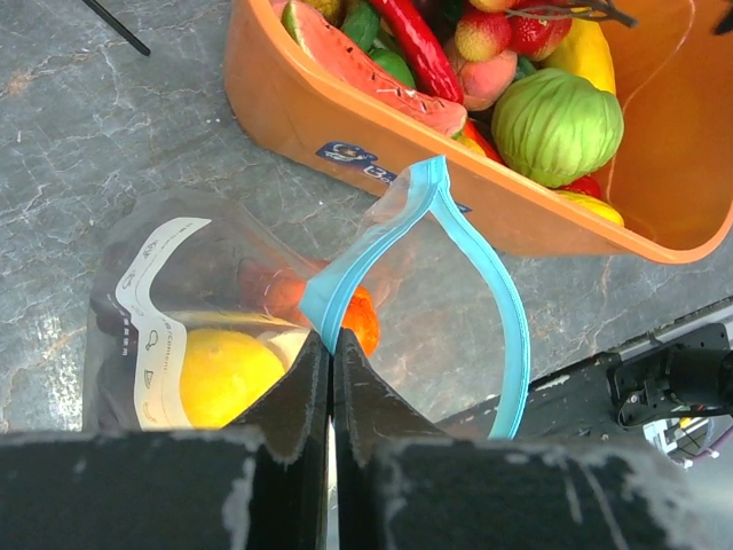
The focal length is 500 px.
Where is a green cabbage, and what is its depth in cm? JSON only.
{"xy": [558, 120], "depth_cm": 35.4}
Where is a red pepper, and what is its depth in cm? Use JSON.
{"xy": [426, 60], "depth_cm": 35.7}
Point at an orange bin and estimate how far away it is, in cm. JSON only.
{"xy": [669, 180], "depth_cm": 41.1}
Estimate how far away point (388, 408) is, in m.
0.087
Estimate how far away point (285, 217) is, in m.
0.400
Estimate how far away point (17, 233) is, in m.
0.329
